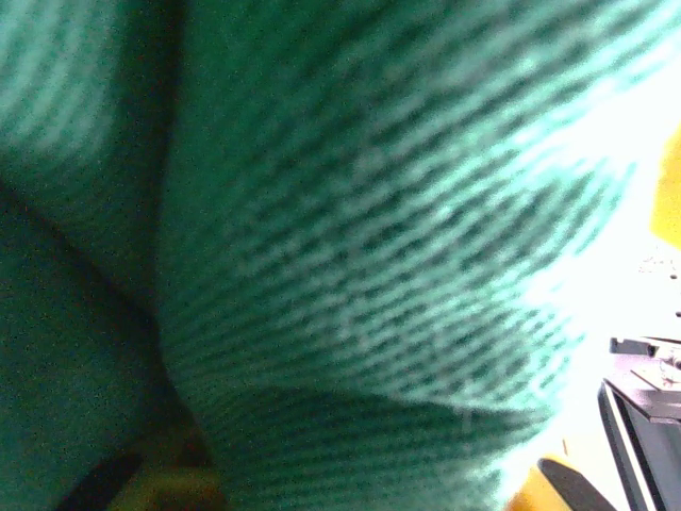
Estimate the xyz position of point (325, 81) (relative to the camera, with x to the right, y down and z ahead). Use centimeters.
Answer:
(-0.1, -1.8, 4.2)

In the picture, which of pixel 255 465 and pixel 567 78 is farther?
pixel 255 465

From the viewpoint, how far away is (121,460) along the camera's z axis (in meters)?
0.062

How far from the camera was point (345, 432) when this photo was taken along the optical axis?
0.053 metres

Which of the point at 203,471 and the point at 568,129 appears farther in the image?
the point at 203,471

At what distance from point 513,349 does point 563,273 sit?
10mm

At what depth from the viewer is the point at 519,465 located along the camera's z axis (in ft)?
0.165

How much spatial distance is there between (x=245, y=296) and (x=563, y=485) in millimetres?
52

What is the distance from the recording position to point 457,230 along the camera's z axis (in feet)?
0.145

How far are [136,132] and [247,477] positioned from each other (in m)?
0.049

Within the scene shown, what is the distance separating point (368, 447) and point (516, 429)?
18 mm

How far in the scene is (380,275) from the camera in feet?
0.155

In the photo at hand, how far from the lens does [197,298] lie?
0.187 ft

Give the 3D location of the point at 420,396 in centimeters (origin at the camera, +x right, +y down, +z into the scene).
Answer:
(1.1, 1.7, 5.1)

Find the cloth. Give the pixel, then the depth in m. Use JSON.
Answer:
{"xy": [351, 213], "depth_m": 0.046}

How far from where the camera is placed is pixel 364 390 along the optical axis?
0.176ft

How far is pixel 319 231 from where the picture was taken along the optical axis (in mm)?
48
